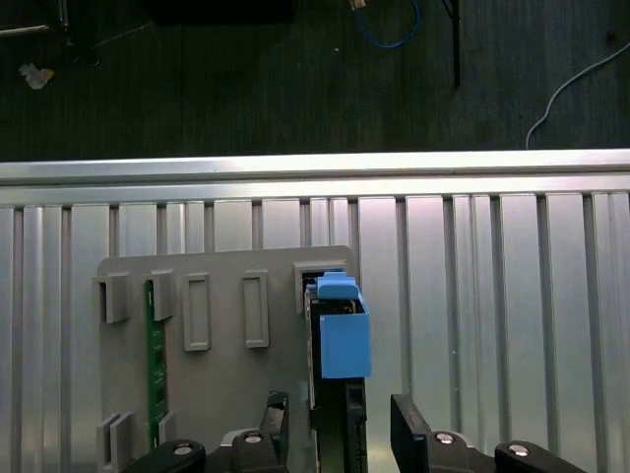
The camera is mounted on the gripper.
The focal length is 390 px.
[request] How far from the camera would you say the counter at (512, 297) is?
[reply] That's 32.2 cm.
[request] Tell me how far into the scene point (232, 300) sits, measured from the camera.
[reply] Depth: 30.9 cm.
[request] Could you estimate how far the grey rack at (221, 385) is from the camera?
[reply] Maybe 30.7 cm.
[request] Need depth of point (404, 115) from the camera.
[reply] The depth is 116.5 cm.
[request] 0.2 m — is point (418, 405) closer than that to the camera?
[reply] No
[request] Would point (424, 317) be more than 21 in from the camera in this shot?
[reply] No
